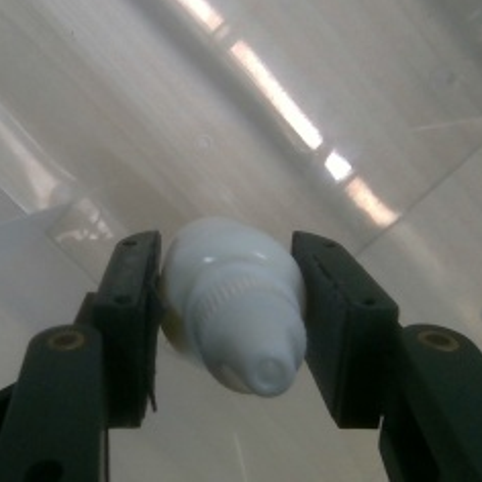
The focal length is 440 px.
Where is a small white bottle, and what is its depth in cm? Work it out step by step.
Location: (233, 282)
Edges: (170, 307), (301, 307)
Size in the image = 301 - 170 = 131 px
Real size ≈ 2.5 cm
Depth = focal length · real size / size in the image = 440 · 2.5 / 131 = 8.4 cm
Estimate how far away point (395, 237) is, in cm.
17.8
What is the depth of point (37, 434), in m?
0.05
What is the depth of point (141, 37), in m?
0.16
